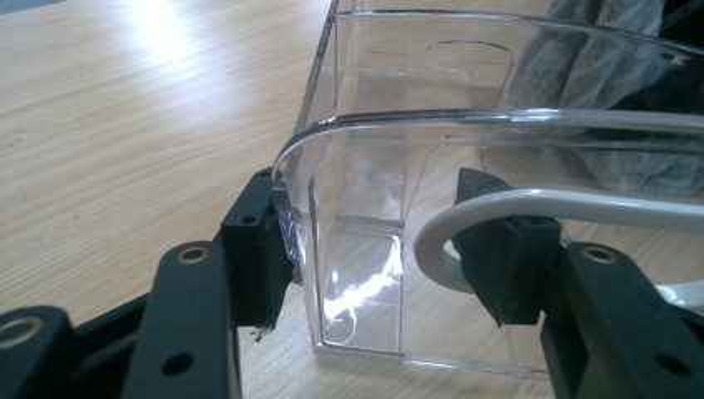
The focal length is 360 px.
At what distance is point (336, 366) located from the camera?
170mm

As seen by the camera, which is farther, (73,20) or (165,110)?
(73,20)

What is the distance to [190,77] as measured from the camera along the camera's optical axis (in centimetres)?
30.1

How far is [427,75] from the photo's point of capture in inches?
11.73

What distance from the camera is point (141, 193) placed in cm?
22.5

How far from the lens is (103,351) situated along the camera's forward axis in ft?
0.213

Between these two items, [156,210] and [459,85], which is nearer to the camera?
[156,210]

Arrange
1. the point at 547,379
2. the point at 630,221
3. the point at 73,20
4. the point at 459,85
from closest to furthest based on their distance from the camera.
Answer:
the point at 630,221, the point at 547,379, the point at 459,85, the point at 73,20

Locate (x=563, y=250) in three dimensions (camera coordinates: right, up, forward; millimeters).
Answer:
(44, -11, 75)

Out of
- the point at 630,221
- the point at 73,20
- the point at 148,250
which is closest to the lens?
the point at 630,221

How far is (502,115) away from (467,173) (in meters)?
0.015

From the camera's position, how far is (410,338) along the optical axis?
17.9 centimetres

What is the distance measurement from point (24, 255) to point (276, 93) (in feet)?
0.629

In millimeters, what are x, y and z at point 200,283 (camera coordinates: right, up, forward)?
(-28, -16, 67)

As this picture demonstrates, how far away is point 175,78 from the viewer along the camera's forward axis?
299 mm

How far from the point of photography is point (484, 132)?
74mm

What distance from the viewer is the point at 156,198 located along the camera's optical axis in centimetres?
22.3

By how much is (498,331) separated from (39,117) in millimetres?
340

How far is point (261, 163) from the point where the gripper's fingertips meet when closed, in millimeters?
154

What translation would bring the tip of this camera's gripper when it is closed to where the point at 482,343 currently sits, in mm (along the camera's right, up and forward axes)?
(60, -76, 72)

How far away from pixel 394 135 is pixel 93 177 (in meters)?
0.235

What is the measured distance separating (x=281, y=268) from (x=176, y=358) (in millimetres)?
39

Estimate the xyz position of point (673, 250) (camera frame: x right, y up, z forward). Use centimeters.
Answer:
(19.6, -3.1, 21.8)

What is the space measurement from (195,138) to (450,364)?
218mm

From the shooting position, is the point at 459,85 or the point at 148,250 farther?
the point at 459,85

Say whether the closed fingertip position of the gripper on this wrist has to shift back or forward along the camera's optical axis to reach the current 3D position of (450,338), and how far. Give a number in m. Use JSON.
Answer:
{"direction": "forward", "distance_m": 0.073}

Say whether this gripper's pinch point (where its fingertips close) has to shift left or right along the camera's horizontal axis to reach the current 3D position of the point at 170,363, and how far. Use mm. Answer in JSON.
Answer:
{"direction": "left", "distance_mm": 31}
